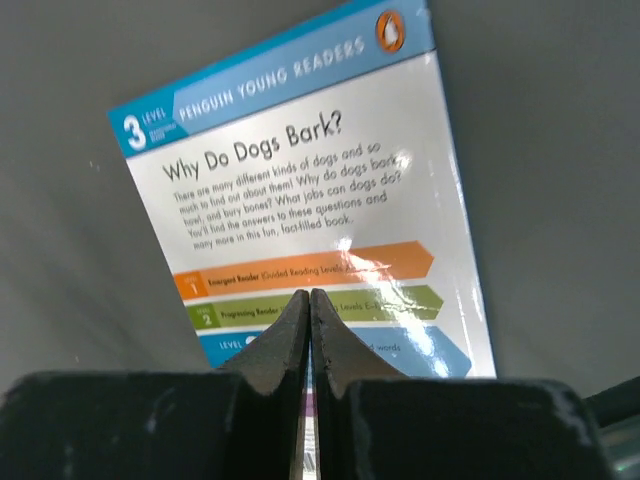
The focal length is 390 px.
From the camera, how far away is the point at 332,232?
0.17 metres

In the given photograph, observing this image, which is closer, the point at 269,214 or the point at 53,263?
the point at 269,214

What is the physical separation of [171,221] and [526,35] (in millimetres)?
170

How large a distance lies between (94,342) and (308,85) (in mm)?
244

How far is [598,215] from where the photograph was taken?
0.13 m

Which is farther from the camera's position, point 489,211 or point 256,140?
point 256,140

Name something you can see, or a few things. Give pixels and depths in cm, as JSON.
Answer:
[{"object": "book", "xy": [301, 181], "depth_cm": 16.5}]

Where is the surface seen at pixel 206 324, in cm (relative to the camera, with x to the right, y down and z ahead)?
(-6.4, 4.5, 21.9)

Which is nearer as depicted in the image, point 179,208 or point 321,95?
point 321,95

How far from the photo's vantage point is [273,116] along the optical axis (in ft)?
0.52

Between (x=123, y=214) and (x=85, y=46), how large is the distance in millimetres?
84

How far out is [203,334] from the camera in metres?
0.22

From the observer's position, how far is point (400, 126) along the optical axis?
0.14m

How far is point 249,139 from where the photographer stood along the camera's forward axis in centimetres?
16.7

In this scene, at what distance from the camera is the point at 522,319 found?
151 millimetres

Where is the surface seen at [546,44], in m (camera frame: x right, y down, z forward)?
(0.068, -0.060, 0.116)

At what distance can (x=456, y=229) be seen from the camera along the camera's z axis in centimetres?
14.6

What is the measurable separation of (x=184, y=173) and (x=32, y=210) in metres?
0.14
